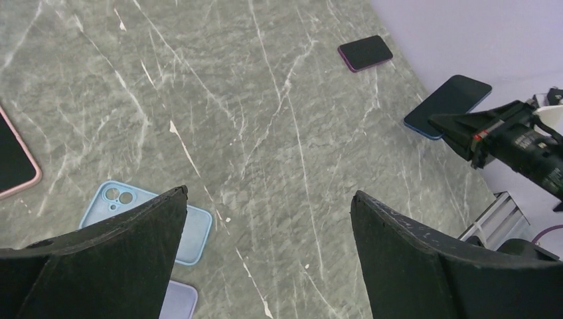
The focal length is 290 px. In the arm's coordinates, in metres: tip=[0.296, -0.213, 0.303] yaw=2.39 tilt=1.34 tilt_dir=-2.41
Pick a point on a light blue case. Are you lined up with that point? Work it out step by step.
Light blue case: pixel (106, 206)
Where the gripper would land if lowered straight down: (198, 254)
Offset right in the image ≈ -0.123 m
Offset up in the image ≈ 0.051 m
Image right, in the arm's axes = (cos(yaw), sin(yaw)) = (cos(2.39), sin(2.39)) = (-0.731, 0.683)
Image up, in the arm's axes = (-sin(yaw), cos(yaw)) = (-0.683, -0.731)
Move = offset right · image right + offset up · image up = -0.123 · (-0.731, 0.683) + 0.051 · (-0.683, -0.731) = (0.055, -0.121) m
Goal = tip + move = (0.296, -0.213) + (0.055, -0.121) = (0.351, -0.334) m
Length of the move = √(0.055² + (-0.121)²) = 0.133 m
Lined up (within 0.02 m)? 0.133 ≥ 0.02, so no
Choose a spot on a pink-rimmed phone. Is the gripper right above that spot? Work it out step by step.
Pink-rimmed phone: pixel (20, 172)
Where the gripper would land if lowered straight down: (198, 254)
Offset right in the image ≈ -0.220 m
Offset up in the image ≈ 0.078 m
Image right, in the arm's axes = (cos(yaw), sin(yaw)) = (cos(2.39), sin(2.39)) = (-0.731, 0.683)
Image up, in the arm's axes = (-sin(yaw), cos(yaw)) = (-0.683, -0.731)
Move = offset right · image right + offset up · image up = -0.220 · (-0.731, 0.683) + 0.078 · (-0.683, -0.731) = (0.108, -0.207) m
Goal = tip + move = (0.296, -0.213) + (0.108, -0.207) = (0.404, -0.420) m
Length of the move = √(0.108² + (-0.207)²) = 0.233 m
Lined up (within 0.02 m)? 0.233 ≥ 0.02, so no
